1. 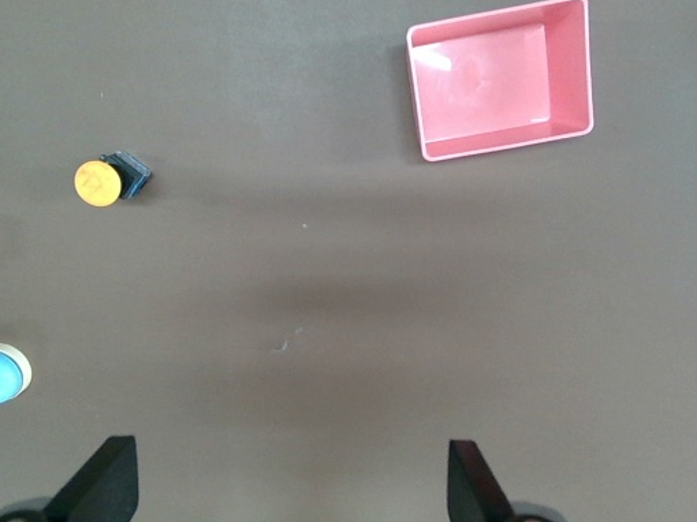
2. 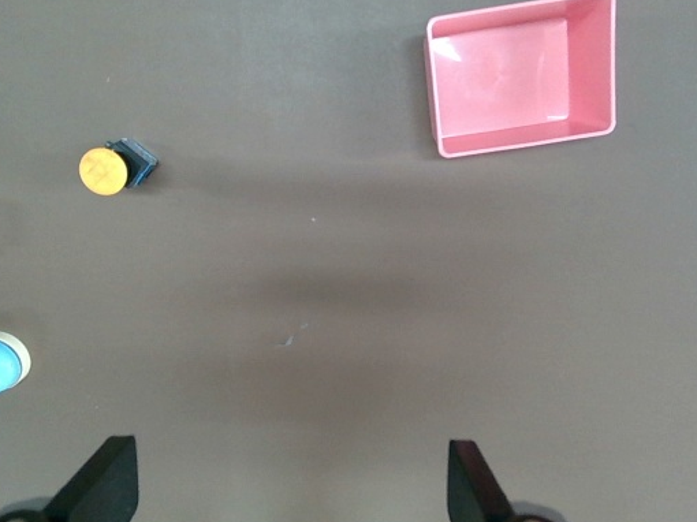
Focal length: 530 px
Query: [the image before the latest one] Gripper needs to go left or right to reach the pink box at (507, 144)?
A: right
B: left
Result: A
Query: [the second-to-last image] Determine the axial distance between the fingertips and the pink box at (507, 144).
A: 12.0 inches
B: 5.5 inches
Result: A
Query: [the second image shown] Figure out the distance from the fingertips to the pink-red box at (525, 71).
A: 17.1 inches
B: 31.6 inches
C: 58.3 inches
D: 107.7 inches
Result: A
